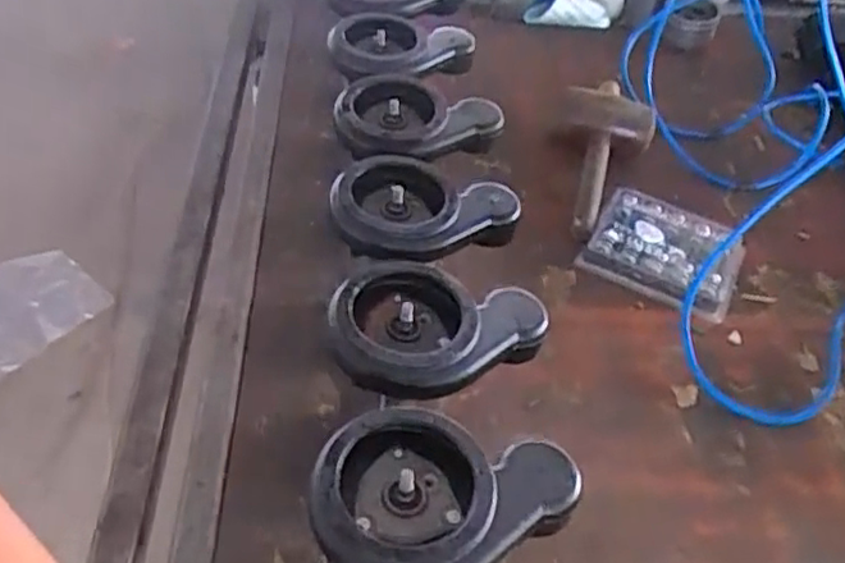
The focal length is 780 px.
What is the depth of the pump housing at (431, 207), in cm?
70.4
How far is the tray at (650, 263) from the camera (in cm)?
92.4
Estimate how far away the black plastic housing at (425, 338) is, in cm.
61.2
